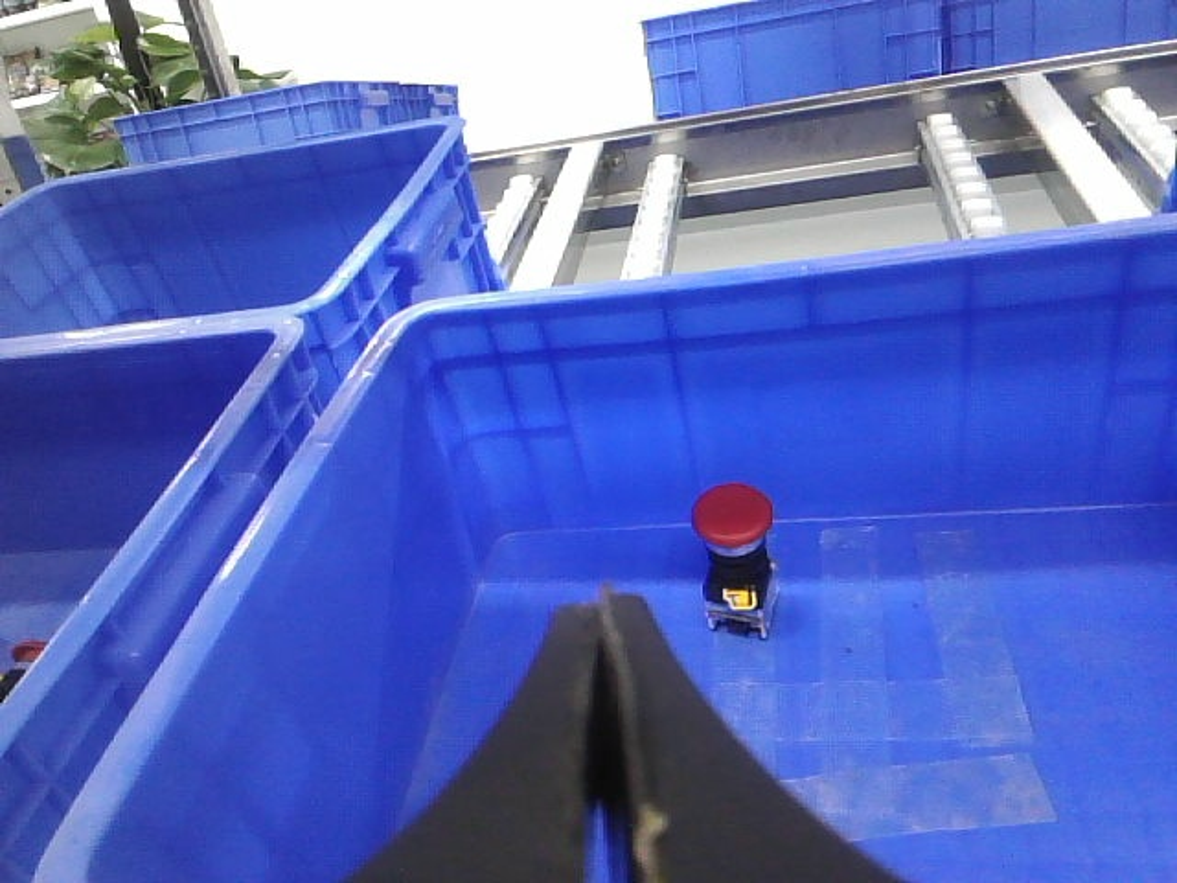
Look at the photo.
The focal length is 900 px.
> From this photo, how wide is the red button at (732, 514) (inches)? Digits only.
1.5
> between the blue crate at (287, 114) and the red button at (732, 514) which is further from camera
blue crate
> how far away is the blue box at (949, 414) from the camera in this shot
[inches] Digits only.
18.0
